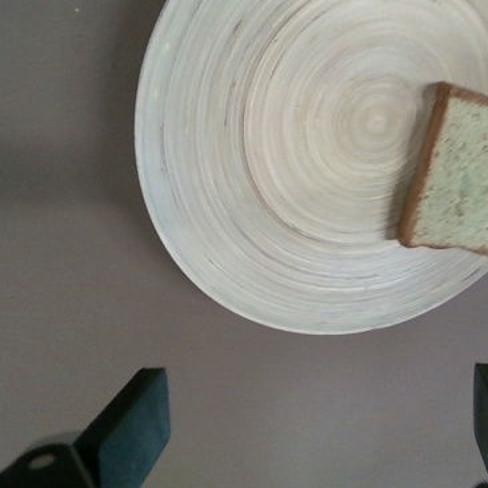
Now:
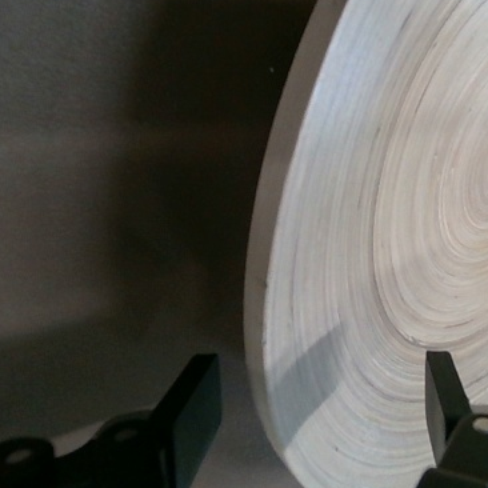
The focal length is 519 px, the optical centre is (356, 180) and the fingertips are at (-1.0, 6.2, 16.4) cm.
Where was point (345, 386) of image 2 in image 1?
[225, 233]
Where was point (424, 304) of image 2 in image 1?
[304, 206]
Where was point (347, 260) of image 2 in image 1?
[219, 154]
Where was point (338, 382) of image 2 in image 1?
[217, 227]
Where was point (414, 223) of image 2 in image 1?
[280, 148]
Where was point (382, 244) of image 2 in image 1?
[254, 154]
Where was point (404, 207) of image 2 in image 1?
[269, 136]
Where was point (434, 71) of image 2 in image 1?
[282, 54]
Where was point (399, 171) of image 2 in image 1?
[263, 110]
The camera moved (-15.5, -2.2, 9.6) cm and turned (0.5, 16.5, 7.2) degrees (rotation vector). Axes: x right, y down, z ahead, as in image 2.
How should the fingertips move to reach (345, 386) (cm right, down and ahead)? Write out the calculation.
Match in image 1: (225, 233)
Lens distortion: small
With the camera's turn undone = (225, 233) rotated by (-0.5, -16.5, -7.2) degrees = (58, 273)
Disparity in x = 58 - 345 = -287 px
Pixels from centre = 58 - 356 = -298 px
Depth = (focal length * move right - pixels from centre * move ahead) / disparity = (519 * (-15.5) - (-298) * 9.6) / (-287) = (-8044.5 - (-2860.8)) / (-287) = -5183.7 / (-287) = 18.1 cm
Right of the camera = (x - centre x) * depth / focal length = (345 - 356) * 18.1 / 519 = -0.4 cm
Down from the camera = (y - centre y) * depth / focal length = (386 - 180) * 18.1 / 519 = 7.2 cm
From the fingertips = (right, down, depth) - fingertips = (-0.4, 7.2, 18.1) - (-1.0, 6.2, 16.4) = (0.6, 1.0, 1.7) cm
Would the fingertips close on that exact spot? maybe
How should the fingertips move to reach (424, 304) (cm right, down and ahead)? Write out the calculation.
Match in image 1: (304, 206)
Lens distortion: small
With the camera's turn undone = (304, 206) rotated by (-0.5, -16.5, -7.2) degrees = (149, 229)
Disparity in x = 149 - 424 = -275 px
Pixels from centre = 149 - 356 = -207 px
Depth = (focal length * move right - pixels from centre * move ahead) / disparity = (519 * (-15.5) - (-207) * 9.6) / (-275) = (-8044.5 - (-1987.2)) / (-275) = -6057.3 / (-275) = 22.0 cm
Right of the camera = (x - centre x) * depth / focal length = (424 - 356) * 22.0 / 519 = 2.9 cm
Down from the camera = (y - centre y) * depth / focal length = (304 - 180) * 22.0 / 519 = 5.3 cm
From the fingertips = (right, down, depth) - fingertips = (2.9, 5.3, 22.0) - (-1.0, 6.2, 16.4) = (3.9, -0.9, 5.6) cm
Would the fingertips close on that exact spot? no
